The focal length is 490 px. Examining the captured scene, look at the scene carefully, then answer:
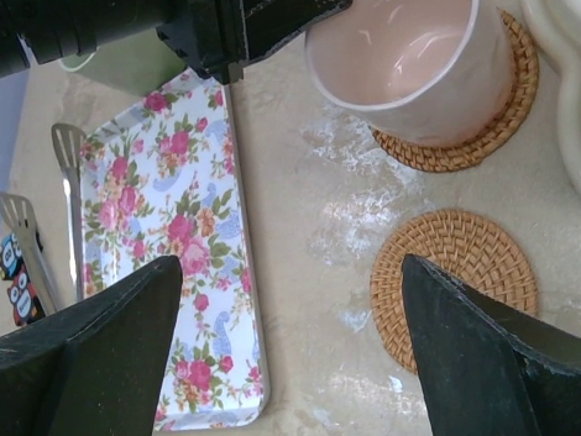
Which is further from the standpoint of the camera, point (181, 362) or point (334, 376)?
point (181, 362)

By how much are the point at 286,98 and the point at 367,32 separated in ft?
0.379

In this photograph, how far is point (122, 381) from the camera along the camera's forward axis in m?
0.102

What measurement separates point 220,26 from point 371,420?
0.244 m

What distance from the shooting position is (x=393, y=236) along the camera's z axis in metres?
0.306

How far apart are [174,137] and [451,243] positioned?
0.274m

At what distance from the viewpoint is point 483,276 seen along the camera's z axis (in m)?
0.270

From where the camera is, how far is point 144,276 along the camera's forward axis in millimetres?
124

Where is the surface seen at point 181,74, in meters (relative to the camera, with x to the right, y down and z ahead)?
(-0.097, -0.128, 0.430)

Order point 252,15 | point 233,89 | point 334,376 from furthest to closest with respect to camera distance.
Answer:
point 233,89 → point 334,376 → point 252,15

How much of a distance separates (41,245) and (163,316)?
0.509m

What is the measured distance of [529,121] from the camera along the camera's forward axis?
269 millimetres

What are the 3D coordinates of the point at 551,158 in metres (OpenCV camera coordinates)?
(0.141, -0.032, 0.260)

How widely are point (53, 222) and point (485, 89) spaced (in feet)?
1.633

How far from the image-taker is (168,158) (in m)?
0.448

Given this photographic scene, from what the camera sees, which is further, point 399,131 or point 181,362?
point 181,362

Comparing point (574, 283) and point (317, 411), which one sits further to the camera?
point (317, 411)

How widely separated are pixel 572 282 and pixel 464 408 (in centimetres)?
18.8

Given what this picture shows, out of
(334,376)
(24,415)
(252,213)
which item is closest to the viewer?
(24,415)

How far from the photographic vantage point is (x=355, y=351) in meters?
0.316

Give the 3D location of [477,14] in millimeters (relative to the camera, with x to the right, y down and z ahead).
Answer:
(79, -86, 201)

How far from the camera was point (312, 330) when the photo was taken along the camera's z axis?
13.29 inches

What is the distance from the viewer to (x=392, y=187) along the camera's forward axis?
31.5cm
